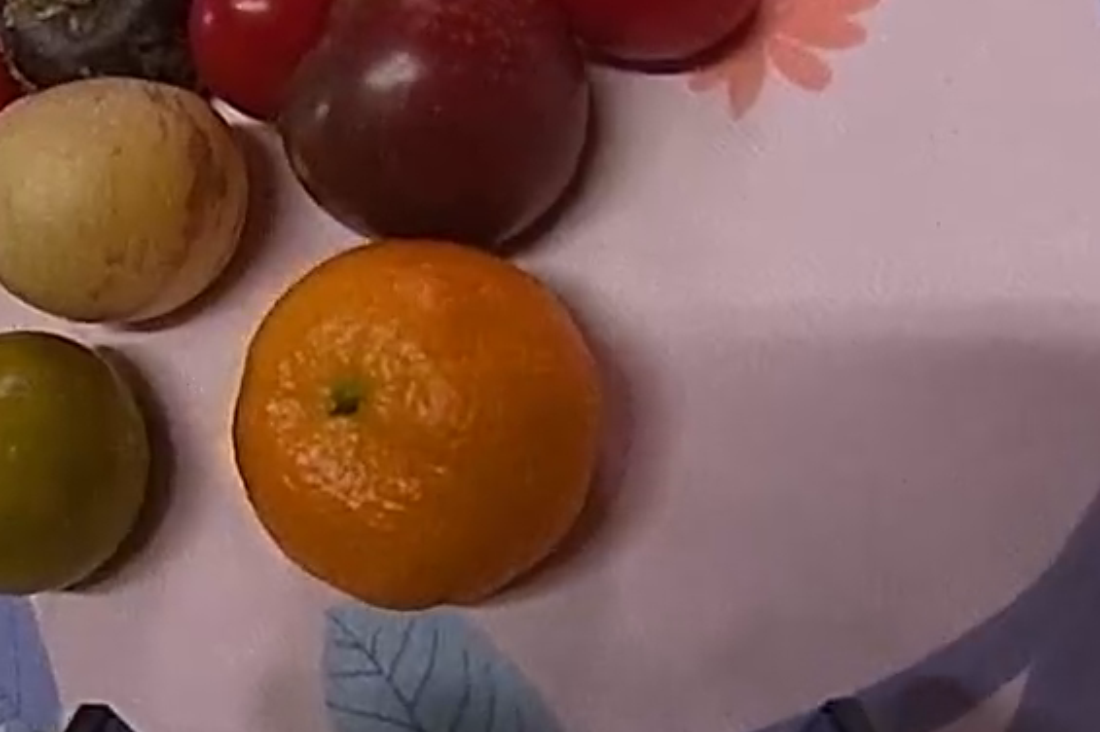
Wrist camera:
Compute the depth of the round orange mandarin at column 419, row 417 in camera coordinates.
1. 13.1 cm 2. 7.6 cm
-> 1.
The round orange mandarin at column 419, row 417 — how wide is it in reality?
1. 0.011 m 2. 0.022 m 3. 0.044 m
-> 3.
